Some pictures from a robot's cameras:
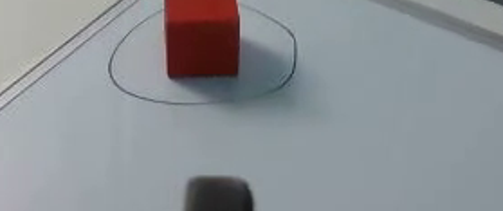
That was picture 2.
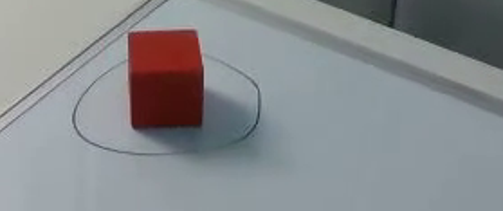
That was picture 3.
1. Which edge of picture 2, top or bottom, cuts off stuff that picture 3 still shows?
top
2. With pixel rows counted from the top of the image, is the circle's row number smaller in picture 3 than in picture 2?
no
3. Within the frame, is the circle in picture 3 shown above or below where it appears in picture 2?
below
